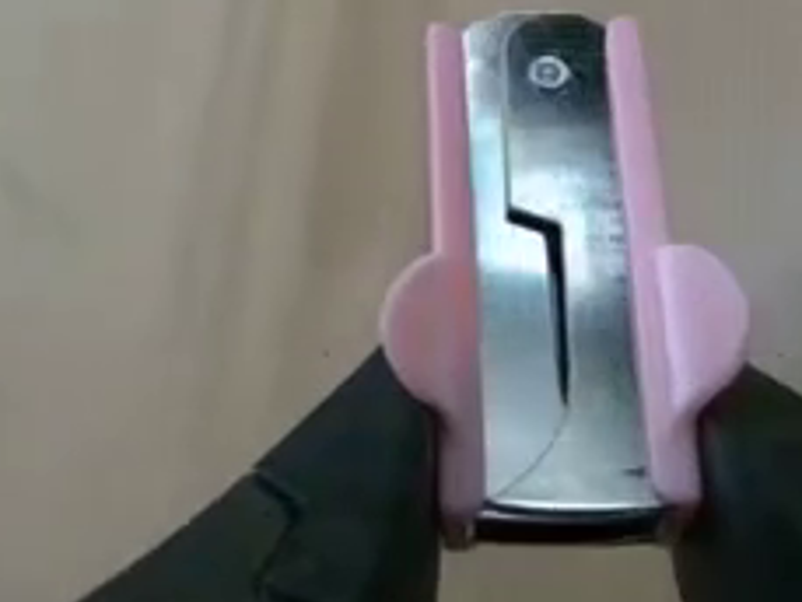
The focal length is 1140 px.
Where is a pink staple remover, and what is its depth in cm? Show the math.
Location: (562, 323)
Edge pixels: (396, 282), (725, 272)
Apparent size = sqrt((725 - 396)^2 + (282 - 272)^2) = 329 px
True size ≈ 2.9 cm
Distance from the camera = focal length * true size / apparent size = 1140 * 2.9 / 329 = 10.0 cm
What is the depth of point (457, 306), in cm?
10.1
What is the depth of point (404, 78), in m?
0.157
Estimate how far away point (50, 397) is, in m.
0.142
